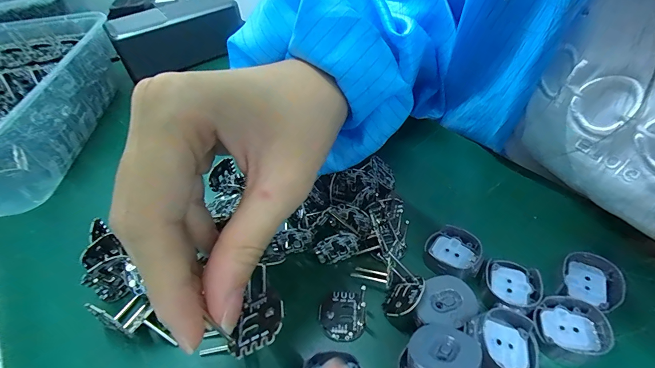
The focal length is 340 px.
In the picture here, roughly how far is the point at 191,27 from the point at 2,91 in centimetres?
16.8

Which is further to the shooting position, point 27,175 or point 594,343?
point 27,175

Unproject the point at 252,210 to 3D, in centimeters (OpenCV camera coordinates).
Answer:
(-2.7, 0.9, 12.2)

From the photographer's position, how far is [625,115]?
0.510 ft

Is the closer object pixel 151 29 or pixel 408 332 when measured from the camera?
pixel 408 332

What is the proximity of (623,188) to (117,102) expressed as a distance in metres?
0.400

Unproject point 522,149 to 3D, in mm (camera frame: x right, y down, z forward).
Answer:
(131, -23, 227)

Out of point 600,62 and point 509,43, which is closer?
point 600,62

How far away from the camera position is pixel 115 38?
12.53 inches

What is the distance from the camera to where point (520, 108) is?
0.657 ft

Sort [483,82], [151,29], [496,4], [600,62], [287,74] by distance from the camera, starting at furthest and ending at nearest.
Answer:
1. [151,29]
2. [483,82]
3. [496,4]
4. [600,62]
5. [287,74]

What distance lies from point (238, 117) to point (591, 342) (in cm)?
17.2

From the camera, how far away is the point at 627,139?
6.23 inches

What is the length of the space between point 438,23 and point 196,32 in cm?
25.1

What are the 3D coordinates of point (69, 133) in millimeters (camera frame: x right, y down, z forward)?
(-203, -40, 265)

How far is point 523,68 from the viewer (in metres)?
0.189

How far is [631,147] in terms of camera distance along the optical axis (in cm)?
15.8

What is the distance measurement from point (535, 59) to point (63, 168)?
329 millimetres

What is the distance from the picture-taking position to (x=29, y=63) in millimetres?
268

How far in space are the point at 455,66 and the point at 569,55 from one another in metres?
0.077

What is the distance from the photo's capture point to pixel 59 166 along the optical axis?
0.258 meters

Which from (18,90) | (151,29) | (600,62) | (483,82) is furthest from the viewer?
(151,29)

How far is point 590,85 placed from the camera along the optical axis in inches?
6.36
